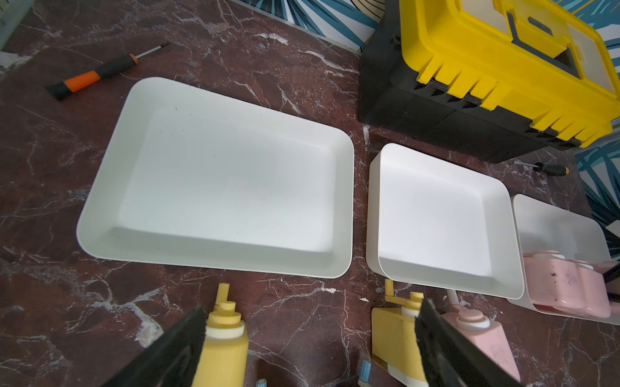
the screwdriver at (90, 75) lateral side relative to the gripper: left
forward gap from the fingertips along the gripper's pointing direction to the screwdriver at (90, 75): 22 centimeters
Wrist image vertical direction from the gripper's centerline for the screwdriver at (90, 75): up
